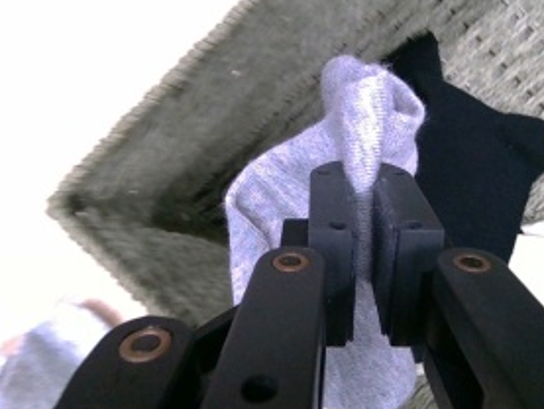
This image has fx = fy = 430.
Operator: Distance of pixel (334, 258) from the lens?
Robot: Around 8.6 centimetres.
Operator: Camera distance of pixel (484, 270)?
Robot: Around 7.2 centimetres.
Operator: What's the range from the camera to pixel (425, 30)?
Robot: Around 22.9 centimetres.
Operator: How far does pixel (87, 158) lie from the point of view of this shot?
Robot: Around 14.3 centimetres.
Operator: What's the distance to pixel (289, 132) from the camera position?
Robot: Around 24.5 centimetres.
Operator: Which sits closer to the camera, pixel (73, 109) or pixel (270, 54), in this frame?
Robot: Pixel (270, 54).
